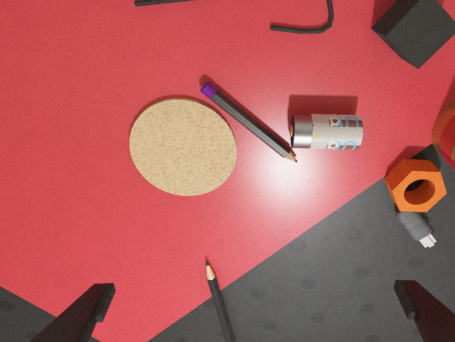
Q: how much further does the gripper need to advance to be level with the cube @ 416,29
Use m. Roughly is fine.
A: It's 0.14 m.
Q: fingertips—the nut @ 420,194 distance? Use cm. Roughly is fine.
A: roughly 23 cm
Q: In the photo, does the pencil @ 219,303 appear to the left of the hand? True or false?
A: true
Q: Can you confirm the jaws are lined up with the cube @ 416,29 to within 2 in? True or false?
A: false
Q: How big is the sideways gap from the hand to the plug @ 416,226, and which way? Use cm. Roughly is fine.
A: Probably 15 cm right.
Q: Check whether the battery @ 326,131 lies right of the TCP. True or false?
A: true
